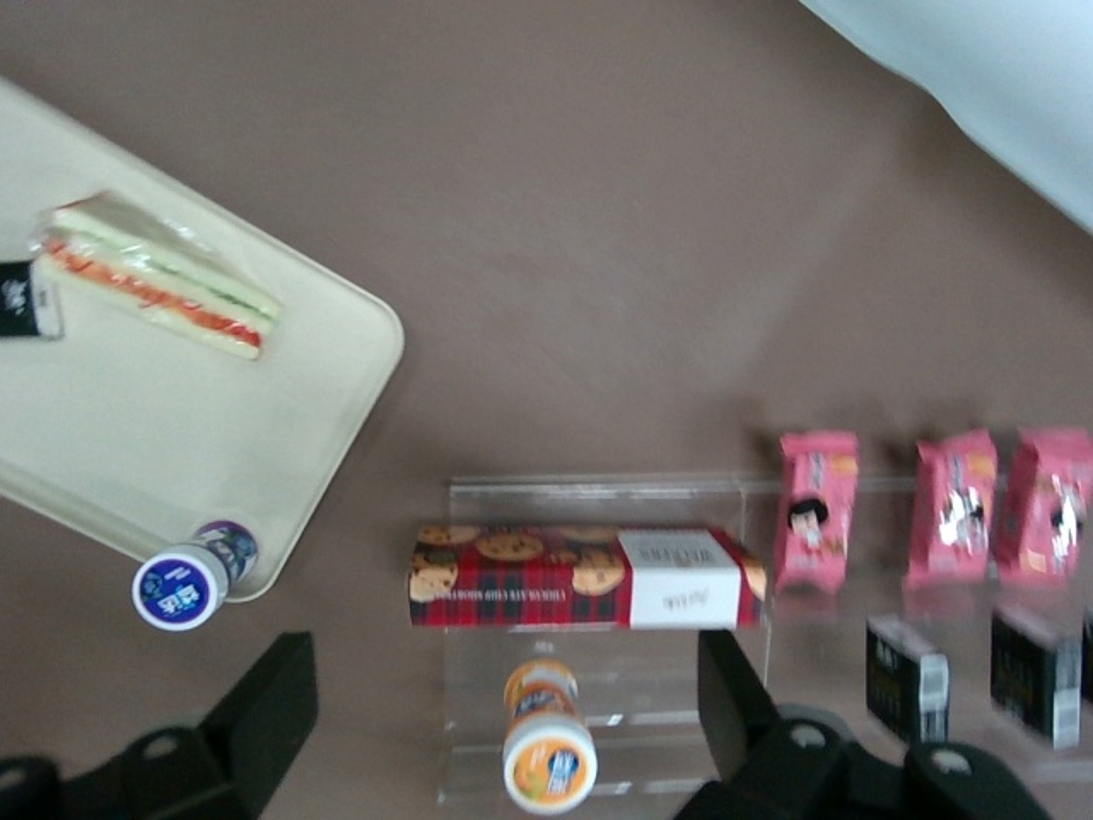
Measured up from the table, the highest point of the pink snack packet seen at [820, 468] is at 7 cm.
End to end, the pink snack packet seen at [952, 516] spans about 12 cm.
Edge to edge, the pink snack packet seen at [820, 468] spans 5 cm.
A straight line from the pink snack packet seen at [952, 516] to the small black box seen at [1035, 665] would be 11 cm long.
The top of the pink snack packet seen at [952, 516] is 7 cm above the table.
